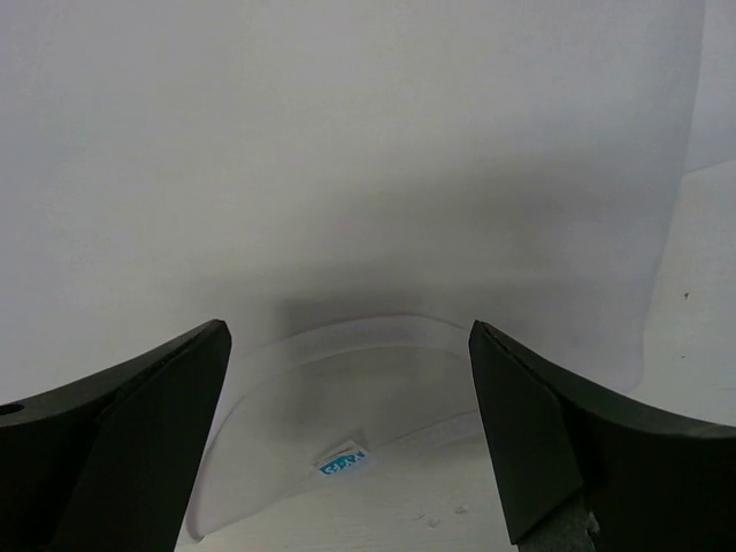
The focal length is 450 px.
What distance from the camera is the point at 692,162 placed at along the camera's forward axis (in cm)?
16.4

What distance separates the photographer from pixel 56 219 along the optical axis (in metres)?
0.183

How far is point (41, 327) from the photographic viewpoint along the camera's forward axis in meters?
0.199

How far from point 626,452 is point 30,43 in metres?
0.219

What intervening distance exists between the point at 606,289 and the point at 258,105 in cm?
15.4

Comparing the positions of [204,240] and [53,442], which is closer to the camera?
[53,442]

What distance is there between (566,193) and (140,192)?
16.6cm

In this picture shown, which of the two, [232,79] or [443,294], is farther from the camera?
[443,294]

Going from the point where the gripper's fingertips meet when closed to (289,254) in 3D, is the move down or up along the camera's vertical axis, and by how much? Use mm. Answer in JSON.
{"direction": "up", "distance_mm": 28}

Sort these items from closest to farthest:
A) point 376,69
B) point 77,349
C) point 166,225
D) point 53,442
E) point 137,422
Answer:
point 53,442
point 137,422
point 376,69
point 166,225
point 77,349

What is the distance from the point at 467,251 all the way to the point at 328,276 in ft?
0.187

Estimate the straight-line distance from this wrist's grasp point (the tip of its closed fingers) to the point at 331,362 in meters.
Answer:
0.052

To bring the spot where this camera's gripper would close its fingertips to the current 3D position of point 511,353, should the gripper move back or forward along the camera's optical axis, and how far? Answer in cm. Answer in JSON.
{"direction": "back", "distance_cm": 3.6}

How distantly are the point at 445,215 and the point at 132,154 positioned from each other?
124mm

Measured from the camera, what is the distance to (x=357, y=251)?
7.13 inches

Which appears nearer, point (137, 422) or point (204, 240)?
point (137, 422)

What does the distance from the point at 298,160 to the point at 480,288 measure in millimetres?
88

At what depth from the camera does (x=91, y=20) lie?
0.524ft

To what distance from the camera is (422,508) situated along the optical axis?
8.65 inches

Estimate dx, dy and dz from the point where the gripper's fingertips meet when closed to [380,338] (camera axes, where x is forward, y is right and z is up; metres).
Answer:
(0.043, 0.011, -0.007)

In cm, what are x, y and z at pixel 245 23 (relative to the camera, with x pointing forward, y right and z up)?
(15.8, -4.3, 9.2)

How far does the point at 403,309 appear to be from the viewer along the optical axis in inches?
7.40

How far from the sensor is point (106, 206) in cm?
18.0

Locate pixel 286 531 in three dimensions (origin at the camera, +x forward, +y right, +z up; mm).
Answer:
(229, -42, -128)

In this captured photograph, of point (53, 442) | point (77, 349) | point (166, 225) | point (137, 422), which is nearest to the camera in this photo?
point (53, 442)

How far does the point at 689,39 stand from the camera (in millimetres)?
152

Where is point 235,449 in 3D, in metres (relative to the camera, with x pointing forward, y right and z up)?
(0.214, -0.064, -0.079)
